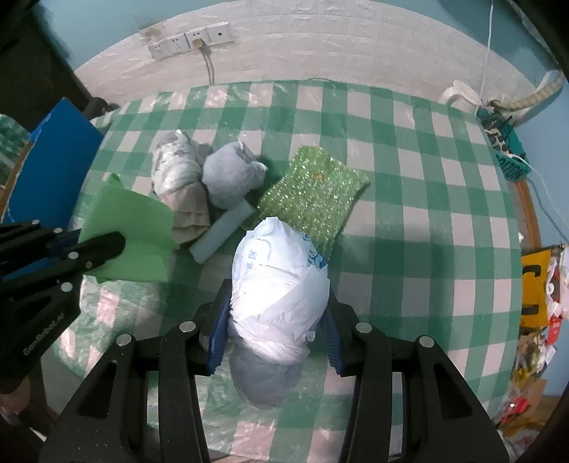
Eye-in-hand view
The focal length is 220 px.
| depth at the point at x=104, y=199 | 107 millimetres |
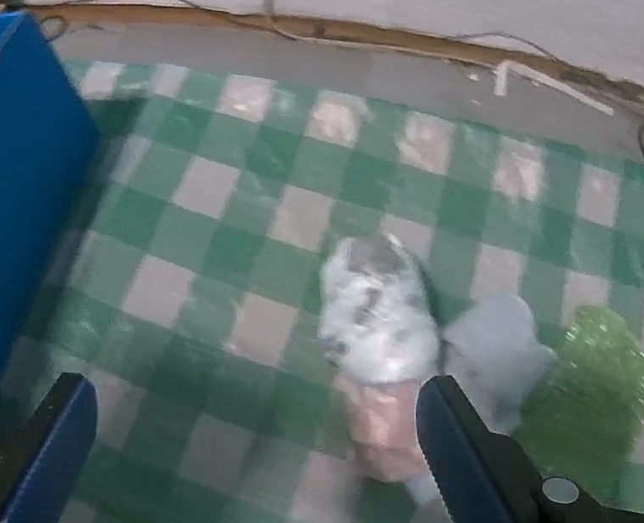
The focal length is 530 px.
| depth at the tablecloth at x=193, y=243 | 293 millimetres |
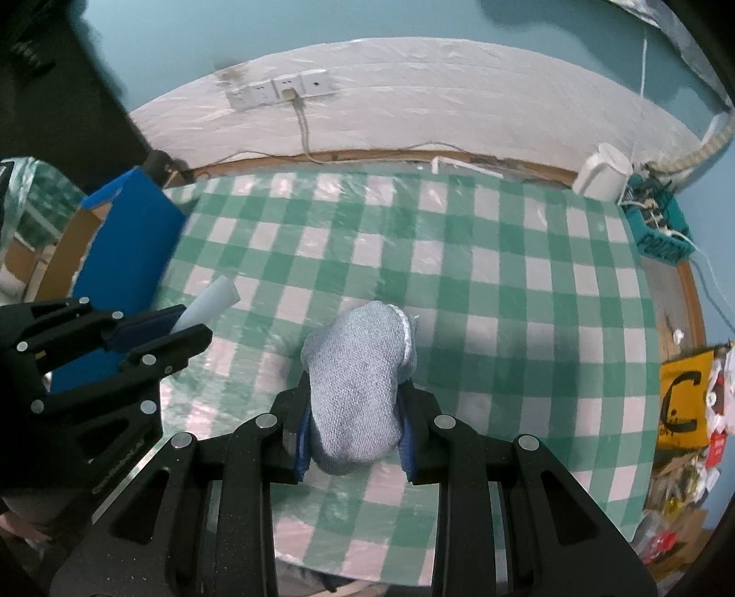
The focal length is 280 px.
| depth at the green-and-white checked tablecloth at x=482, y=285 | 254 millimetres |
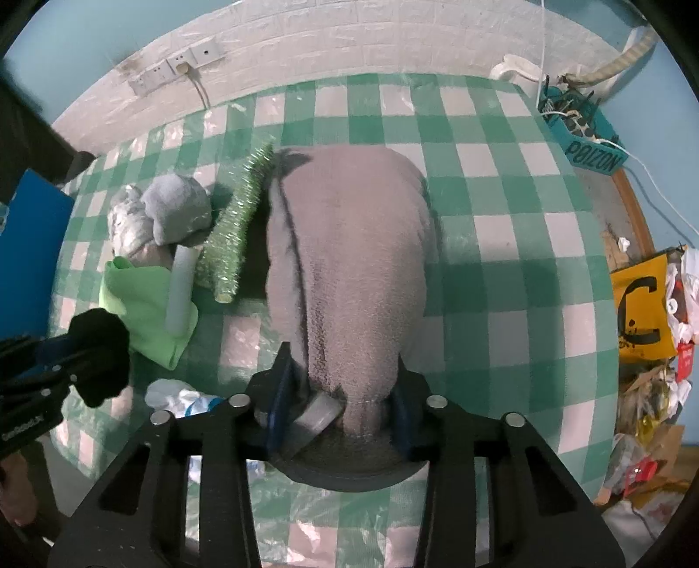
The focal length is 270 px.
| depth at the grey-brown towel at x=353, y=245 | 116 millimetres |
